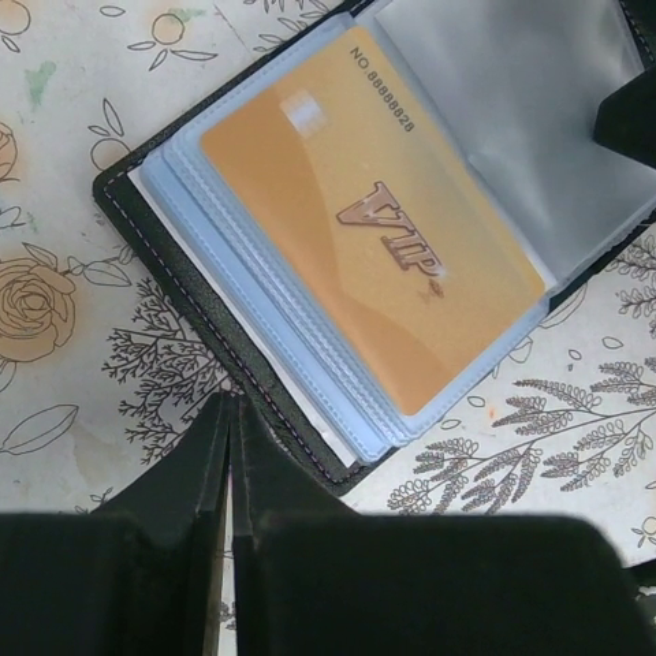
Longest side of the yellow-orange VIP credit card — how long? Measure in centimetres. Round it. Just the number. 8
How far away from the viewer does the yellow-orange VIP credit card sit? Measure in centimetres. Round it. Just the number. 14
